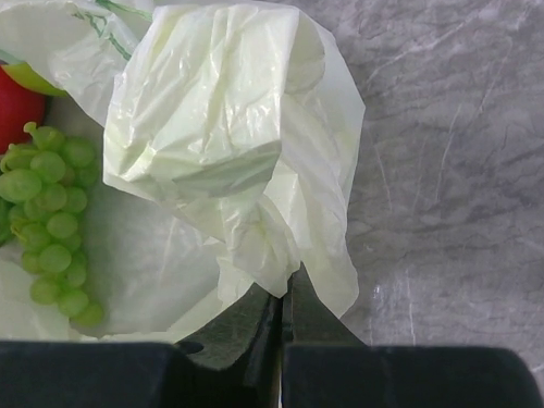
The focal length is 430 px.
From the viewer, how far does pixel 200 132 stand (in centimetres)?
12.1

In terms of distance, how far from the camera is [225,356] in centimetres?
7.0

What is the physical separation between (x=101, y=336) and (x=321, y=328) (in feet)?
0.916

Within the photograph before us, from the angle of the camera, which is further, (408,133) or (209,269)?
(209,269)

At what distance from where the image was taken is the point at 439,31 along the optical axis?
20.7 cm

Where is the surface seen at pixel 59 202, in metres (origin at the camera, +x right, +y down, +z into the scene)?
(-0.132, -0.001, 0.274)

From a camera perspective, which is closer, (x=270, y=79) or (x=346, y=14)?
(x=270, y=79)

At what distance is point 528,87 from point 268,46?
138mm

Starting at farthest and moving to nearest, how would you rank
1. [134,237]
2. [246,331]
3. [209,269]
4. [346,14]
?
[134,237], [209,269], [346,14], [246,331]

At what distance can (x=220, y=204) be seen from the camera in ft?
0.431

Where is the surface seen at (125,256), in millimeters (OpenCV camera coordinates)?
(-102, 37, 304)

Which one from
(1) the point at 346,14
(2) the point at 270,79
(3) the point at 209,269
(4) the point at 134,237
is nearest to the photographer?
(2) the point at 270,79

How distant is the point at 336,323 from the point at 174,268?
0.213 meters

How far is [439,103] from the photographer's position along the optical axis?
209mm

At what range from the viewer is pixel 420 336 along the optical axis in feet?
0.723

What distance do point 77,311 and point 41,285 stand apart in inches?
1.11

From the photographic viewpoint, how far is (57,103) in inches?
12.60

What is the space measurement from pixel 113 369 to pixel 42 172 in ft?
0.861

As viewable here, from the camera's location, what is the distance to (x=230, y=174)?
0.123 meters

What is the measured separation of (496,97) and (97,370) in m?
0.214

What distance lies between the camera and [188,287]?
282 mm

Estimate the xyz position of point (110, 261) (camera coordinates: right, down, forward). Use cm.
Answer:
(-11.5, 4.1, 31.0)

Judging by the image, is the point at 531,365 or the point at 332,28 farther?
the point at 332,28
